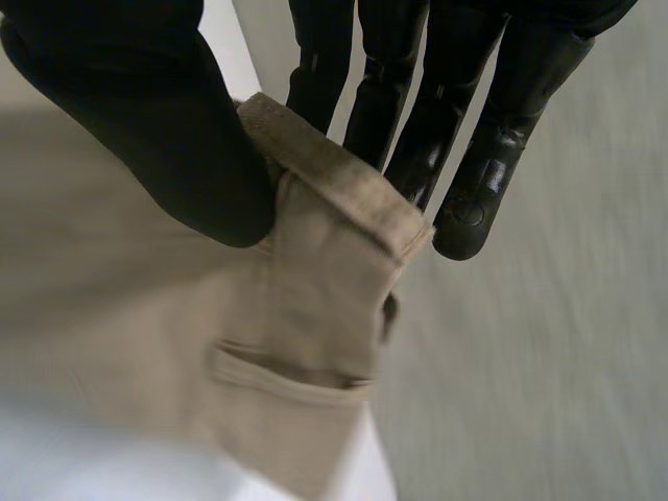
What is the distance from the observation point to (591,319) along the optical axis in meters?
0.508

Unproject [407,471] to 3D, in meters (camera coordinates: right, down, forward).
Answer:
(0.113, 0.327, 0.595)

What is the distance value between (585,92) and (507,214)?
6.81 inches

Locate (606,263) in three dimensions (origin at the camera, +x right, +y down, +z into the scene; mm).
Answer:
(339, 20, 500)

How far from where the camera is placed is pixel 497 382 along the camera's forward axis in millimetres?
548

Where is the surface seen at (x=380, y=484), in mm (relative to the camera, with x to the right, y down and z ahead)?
(70, 331, 568)

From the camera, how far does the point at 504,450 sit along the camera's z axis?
549 mm

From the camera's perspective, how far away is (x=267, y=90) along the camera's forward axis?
0.646m

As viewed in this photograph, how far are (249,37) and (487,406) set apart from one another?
2.149ft

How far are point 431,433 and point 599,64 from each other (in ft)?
1.735

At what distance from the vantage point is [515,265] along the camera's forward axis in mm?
535

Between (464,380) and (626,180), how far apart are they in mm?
323

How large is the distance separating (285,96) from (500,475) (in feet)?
2.052

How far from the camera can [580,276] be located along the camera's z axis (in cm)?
51.0

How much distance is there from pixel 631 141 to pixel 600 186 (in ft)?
0.201

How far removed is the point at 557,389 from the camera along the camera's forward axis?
0.524 meters

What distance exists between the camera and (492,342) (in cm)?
54.9

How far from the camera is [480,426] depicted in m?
0.558
